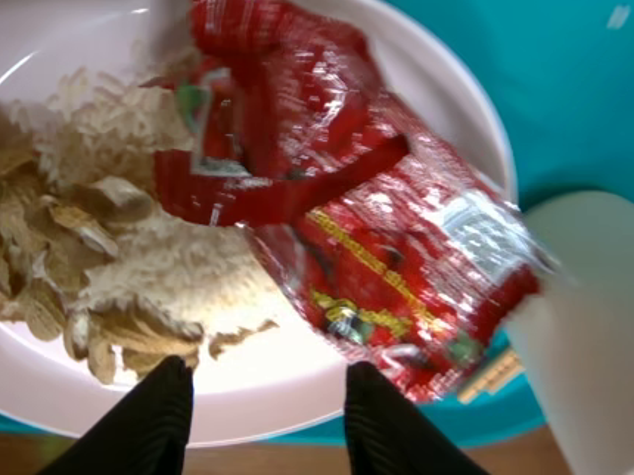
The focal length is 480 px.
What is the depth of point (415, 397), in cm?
15.3
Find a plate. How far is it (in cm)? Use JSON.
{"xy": [93, 16], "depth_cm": 10.4}
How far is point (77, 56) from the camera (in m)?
0.111
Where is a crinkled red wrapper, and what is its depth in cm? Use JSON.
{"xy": [394, 247], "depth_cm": 12.0}
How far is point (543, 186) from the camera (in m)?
0.163
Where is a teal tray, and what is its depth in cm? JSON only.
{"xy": [590, 30], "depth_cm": 13.0}
